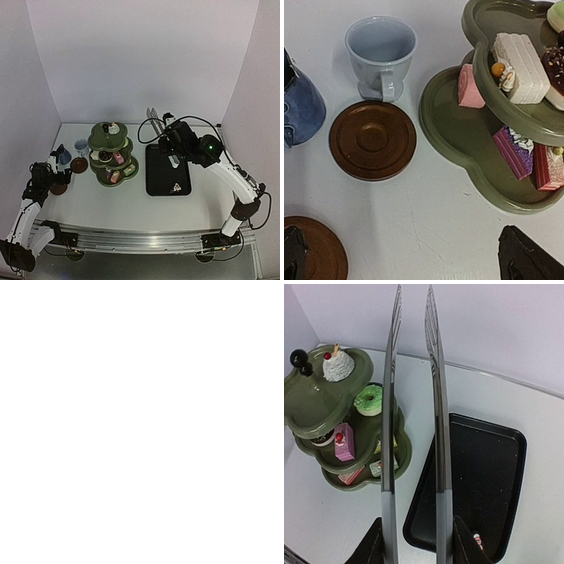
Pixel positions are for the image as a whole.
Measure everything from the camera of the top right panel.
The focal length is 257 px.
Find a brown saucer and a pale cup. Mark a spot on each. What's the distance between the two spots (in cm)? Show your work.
Brown saucer: at (326, 256), depth ≈ 23.7 cm
Pale cup: at (381, 54), depth ≈ 34.8 cm
Gap in the image plane ≈ 23.9 cm
Depth gap = 34.8 − 23.7 = 11.1 cm
Straight-line distance = √(gap in the image plane² + depth gap²) = √(23.9² + 11.1²) = 26.4 cm
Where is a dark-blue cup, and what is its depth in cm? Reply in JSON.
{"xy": [287, 99], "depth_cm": 26.2}
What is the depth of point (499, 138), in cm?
32.9
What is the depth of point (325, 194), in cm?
28.3
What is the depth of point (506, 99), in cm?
19.9
